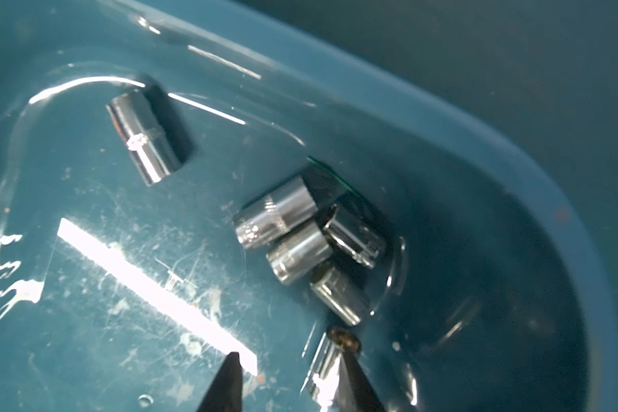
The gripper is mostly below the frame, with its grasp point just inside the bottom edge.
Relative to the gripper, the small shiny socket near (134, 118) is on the left.
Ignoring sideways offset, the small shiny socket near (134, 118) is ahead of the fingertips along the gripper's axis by 4 cm.
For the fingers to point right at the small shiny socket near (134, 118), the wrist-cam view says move up.
